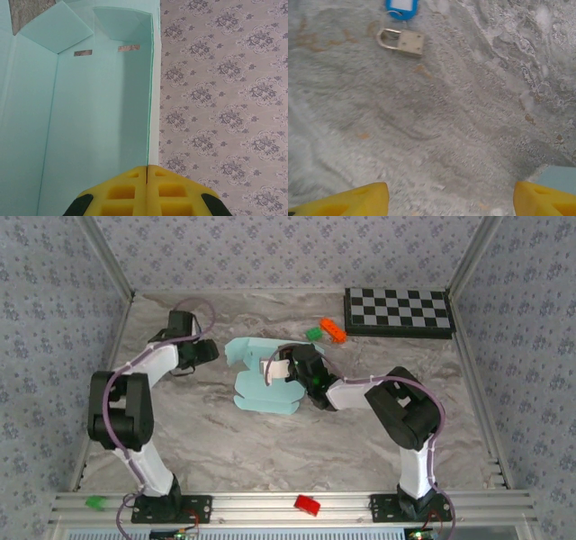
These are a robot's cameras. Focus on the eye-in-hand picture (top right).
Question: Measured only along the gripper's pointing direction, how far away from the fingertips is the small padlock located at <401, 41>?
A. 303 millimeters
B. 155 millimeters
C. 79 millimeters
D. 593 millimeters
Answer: C

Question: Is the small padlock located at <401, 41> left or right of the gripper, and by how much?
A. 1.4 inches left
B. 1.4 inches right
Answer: A

